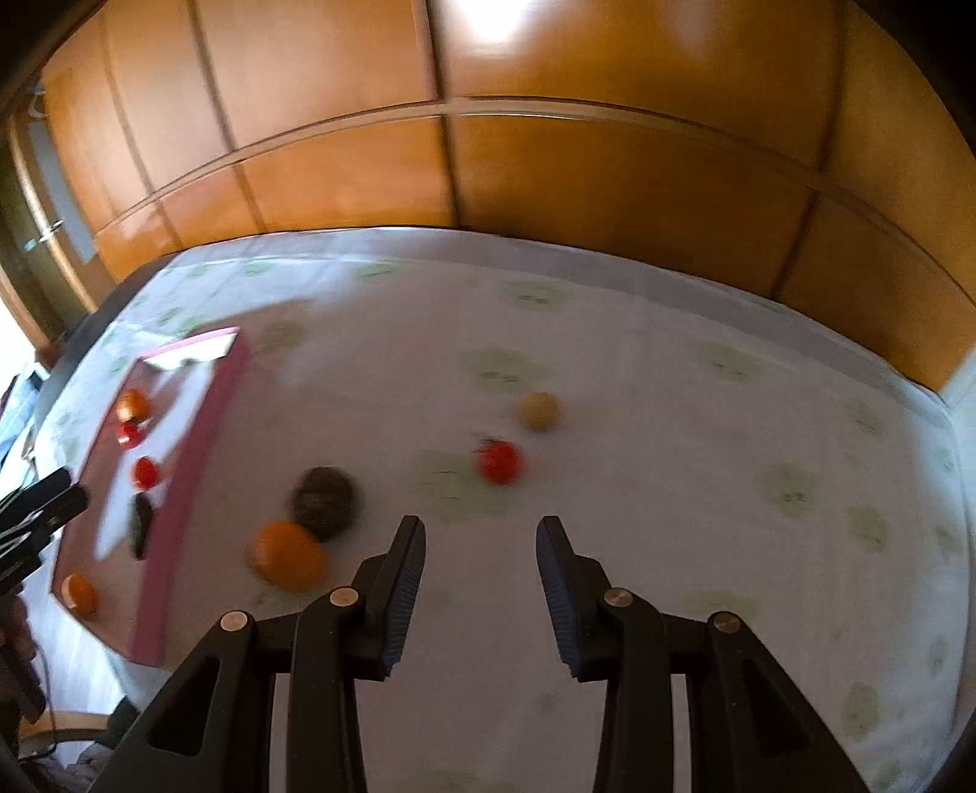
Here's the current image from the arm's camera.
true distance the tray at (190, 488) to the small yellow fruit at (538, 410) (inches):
10.3
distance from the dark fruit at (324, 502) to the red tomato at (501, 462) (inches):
4.1
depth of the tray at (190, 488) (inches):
8.6
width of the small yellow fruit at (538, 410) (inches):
1.1
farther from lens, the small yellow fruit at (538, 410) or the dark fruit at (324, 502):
small yellow fruit
